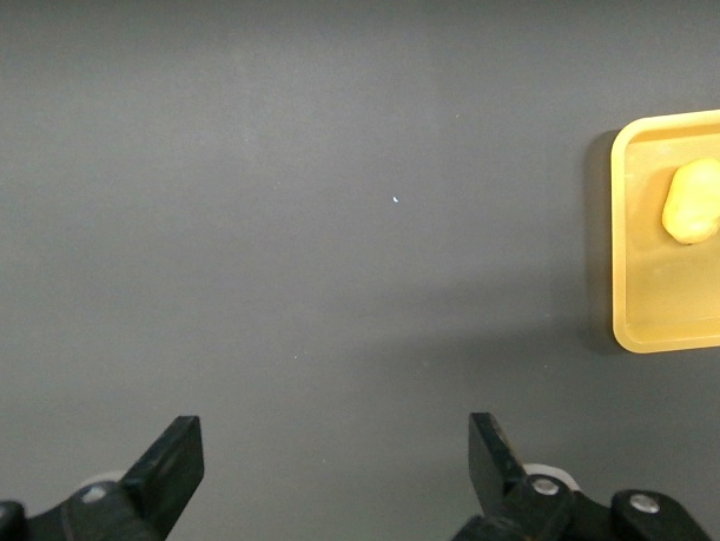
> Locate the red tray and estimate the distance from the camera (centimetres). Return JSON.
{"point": null, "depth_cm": null}
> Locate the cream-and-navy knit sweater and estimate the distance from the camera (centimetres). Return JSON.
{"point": null, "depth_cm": null}
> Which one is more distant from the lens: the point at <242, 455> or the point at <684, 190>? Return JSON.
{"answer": "point at <242, 455>"}
